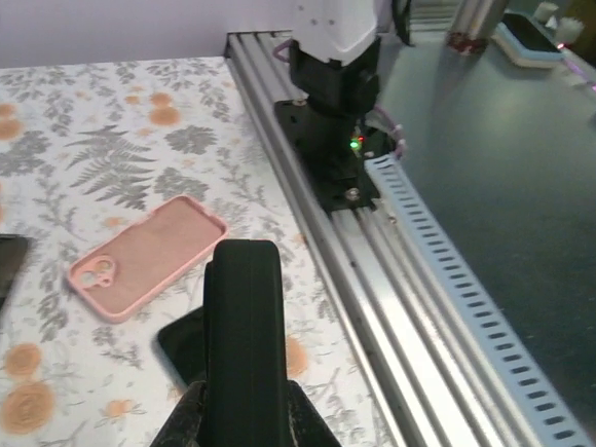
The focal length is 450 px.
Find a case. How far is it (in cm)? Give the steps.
Location: (128, 269)
Edges: (86, 302), (205, 208)
Size in pixels = sqrt((205 - 86)**2 + (302 - 208)**2) = 152 px
Actual size ~ 15.4 cm
Distance from the camera = focal length * actual size / size in pixels = 450 * 15.4 / 152 = 45.6 cm
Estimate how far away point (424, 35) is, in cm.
77.9
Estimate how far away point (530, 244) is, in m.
0.47
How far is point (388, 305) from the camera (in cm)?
41.1
